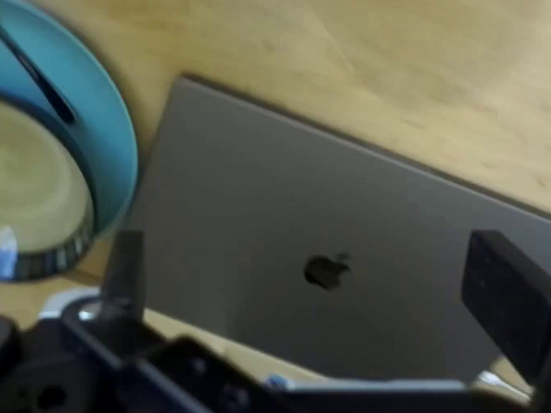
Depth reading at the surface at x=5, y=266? I'd estimate 52.0 cm.
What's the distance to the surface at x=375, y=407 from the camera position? Its depth is about 9.6 cm.
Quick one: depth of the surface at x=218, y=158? It's 47.6 cm away.
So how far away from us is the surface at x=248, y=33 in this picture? It's roughly 42.9 cm from the lens.
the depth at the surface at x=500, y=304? Approximately 15.2 cm.
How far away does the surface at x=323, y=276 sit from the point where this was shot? 53.3 cm or so.
